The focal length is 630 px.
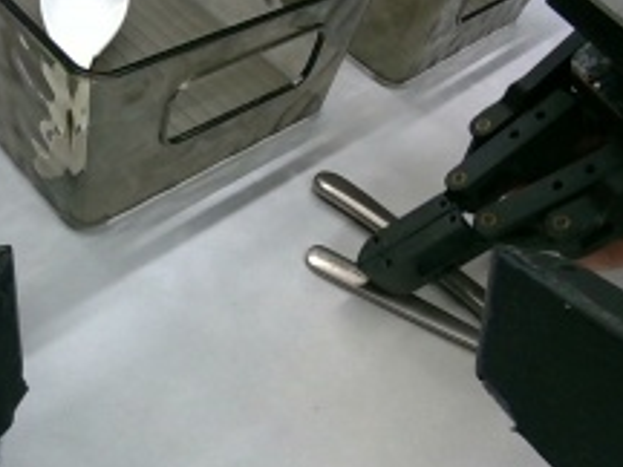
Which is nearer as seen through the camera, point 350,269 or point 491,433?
point 491,433

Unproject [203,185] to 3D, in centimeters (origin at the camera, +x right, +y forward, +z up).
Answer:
(-4.7, 26.6, 2.0)

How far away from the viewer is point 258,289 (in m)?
0.242

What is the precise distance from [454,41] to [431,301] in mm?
175

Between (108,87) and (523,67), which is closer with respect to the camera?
(108,87)

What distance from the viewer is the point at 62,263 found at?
8.64 inches

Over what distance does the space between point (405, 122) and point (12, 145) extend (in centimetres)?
19.7

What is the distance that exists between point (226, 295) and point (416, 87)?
186 millimetres

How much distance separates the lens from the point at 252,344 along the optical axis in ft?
0.743

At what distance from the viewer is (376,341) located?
0.804 feet

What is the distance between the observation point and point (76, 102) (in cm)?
18.4

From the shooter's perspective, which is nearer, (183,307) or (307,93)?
(183,307)

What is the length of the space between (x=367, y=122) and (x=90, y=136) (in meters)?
0.170

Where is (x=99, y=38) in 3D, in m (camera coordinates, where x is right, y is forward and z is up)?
(-0.099, 0.282, 0.092)

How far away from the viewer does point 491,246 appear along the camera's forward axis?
0.772 feet

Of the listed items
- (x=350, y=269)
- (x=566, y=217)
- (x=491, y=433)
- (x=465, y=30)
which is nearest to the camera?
(x=566, y=217)

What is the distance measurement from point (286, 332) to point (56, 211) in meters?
0.101

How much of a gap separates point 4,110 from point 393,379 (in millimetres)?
177

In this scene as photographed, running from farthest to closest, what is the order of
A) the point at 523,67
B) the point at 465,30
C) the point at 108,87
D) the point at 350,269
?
the point at 523,67 → the point at 465,30 → the point at 350,269 → the point at 108,87

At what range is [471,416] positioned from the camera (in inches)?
9.36

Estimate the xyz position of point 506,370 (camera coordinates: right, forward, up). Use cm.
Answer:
(2.8, 9.8, -2.0)

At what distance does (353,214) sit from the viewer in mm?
278

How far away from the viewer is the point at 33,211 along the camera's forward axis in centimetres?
22.9
